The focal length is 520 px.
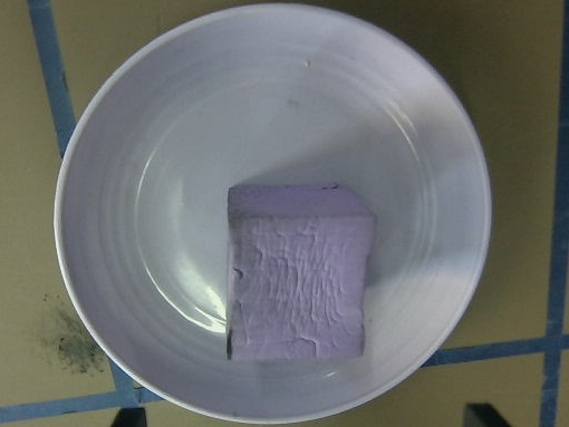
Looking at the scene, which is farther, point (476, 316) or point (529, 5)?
point (476, 316)

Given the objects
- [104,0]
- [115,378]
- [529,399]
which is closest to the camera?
[104,0]

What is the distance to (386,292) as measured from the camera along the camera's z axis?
0.269m

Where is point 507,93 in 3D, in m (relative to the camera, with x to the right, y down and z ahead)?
(0.106, -0.057, 0.252)

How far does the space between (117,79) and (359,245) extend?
0.389 ft

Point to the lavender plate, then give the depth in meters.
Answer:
(123, 287), 0.248 meters

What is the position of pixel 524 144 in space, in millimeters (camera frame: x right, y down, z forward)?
(118, -34, 259)

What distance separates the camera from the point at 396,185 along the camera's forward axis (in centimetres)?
25.6

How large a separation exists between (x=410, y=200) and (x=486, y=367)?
112 mm

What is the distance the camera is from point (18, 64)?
229 millimetres

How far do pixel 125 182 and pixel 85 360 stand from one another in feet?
0.341

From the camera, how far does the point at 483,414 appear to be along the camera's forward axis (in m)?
0.136

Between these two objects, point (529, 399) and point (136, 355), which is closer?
point (136, 355)

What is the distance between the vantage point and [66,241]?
228mm

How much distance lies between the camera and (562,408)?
0.303m

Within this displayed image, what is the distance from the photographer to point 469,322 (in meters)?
0.283

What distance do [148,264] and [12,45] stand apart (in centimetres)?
11.7

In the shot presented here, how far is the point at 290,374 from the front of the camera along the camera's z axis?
272 mm
